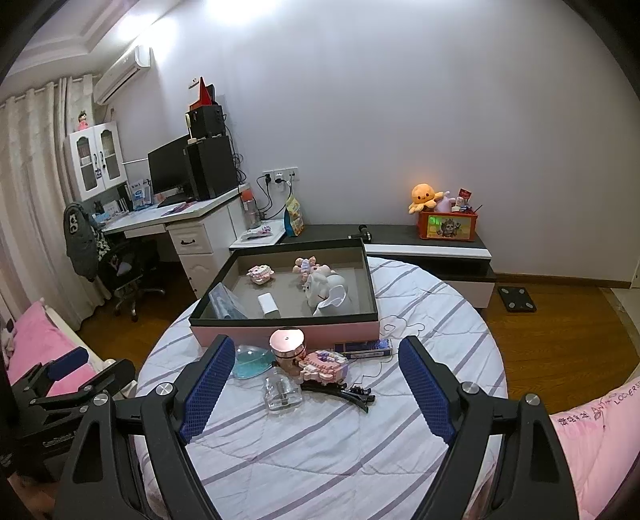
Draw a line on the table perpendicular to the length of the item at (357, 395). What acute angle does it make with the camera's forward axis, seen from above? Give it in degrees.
around 27 deg
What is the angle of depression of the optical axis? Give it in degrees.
around 29 deg
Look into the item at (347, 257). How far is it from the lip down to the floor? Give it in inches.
around 2.0in
